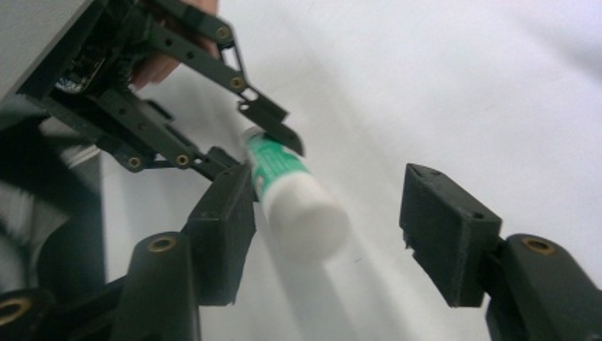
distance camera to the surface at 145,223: 22.0 cm
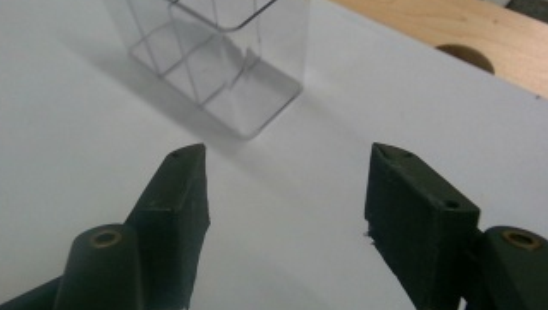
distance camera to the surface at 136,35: 23.4 cm
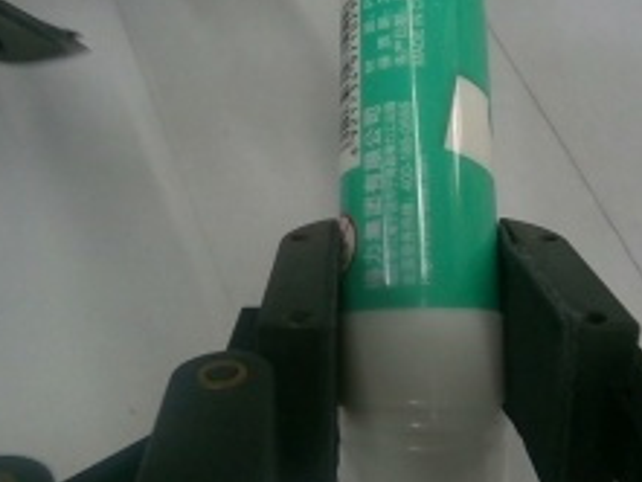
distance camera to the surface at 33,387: 17.4 cm
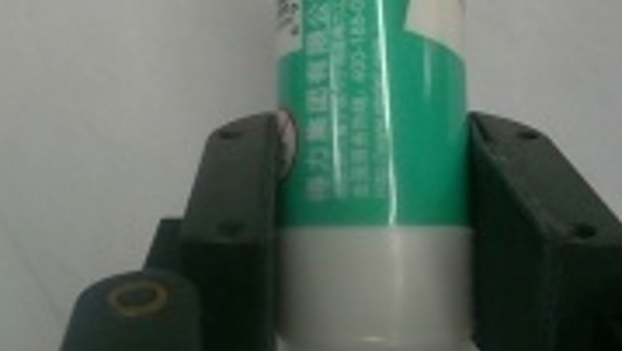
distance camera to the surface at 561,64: 16.3 cm
